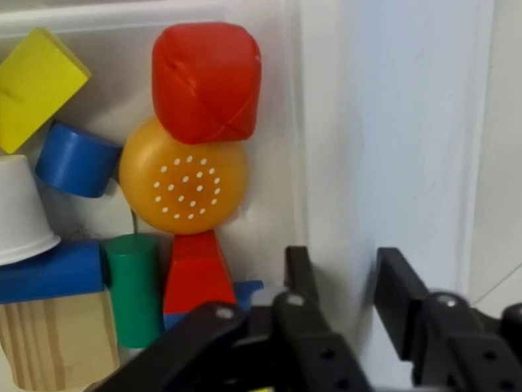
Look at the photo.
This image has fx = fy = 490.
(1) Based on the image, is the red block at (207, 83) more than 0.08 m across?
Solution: no
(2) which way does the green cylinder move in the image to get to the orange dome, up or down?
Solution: up
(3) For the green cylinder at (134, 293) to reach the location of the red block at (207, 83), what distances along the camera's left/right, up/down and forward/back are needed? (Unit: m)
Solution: right 0.045, up 0.099, back 0.058
